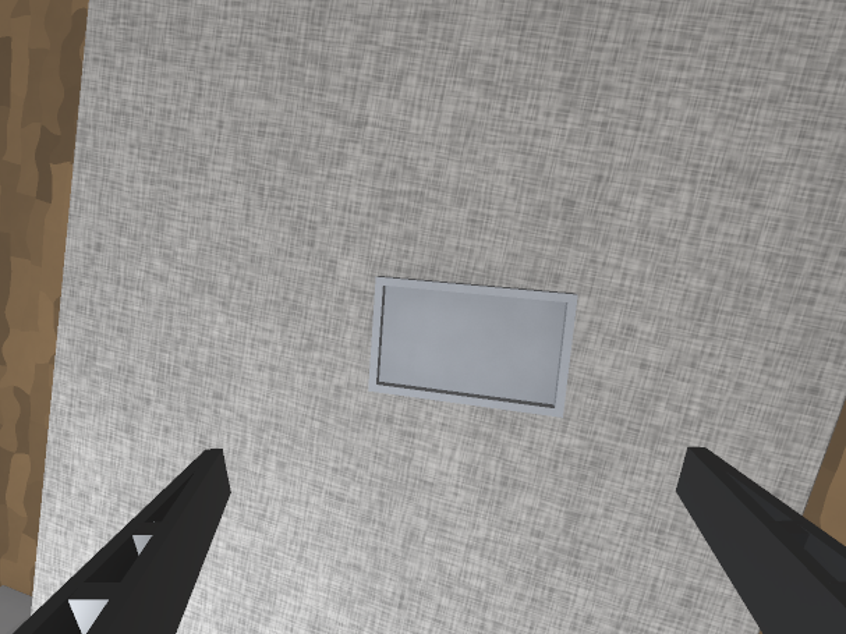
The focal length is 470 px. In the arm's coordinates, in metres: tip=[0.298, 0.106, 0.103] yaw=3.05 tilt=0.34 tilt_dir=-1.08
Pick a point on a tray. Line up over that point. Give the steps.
Tray: at (473, 344)
Where the gripper would land: (480, 330)
Error right in the picture ≈ -0.005 m
Error up in the picture ≈ -0.010 m
Picture right, in the arm's axes = (cos(yaw), sin(yaw)) = (cos(3.05), sin(3.05)) = (-0.996, 0.091)
Picture up, in the arm's axes = (-sin(yaw), cos(yaw)) = (-0.091, -0.996)
Move = error right · picture right + error up · picture up = -0.005 · (-0.996, 0.091) + (-0.010) · (-0.091, -0.996) = (0.006, 0.010) m
Goal = tip + move = (0.298, 0.106) + (0.006, 0.010) = (0.304, 0.116) m
Length of the move = √(0.006² + 0.010²) = 0.012 m
Already lined up (within 0.02 m)? 0.012 < 0.02, so yes
